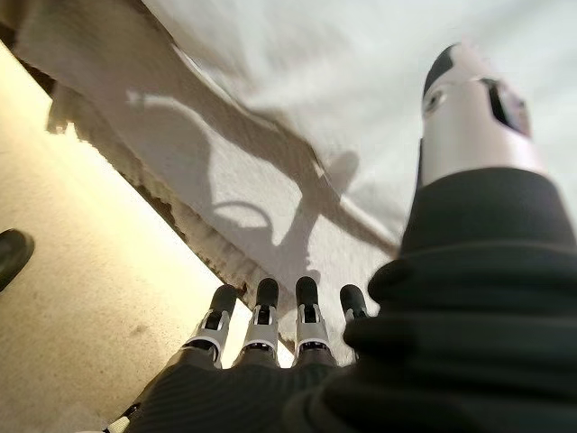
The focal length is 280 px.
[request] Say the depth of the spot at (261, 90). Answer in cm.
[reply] Approximately 16.4 centimeters.
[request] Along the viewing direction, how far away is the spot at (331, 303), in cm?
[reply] Approximately 22.2 centimeters.
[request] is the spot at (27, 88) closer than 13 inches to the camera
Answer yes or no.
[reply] No.
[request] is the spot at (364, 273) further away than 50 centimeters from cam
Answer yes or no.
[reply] No.
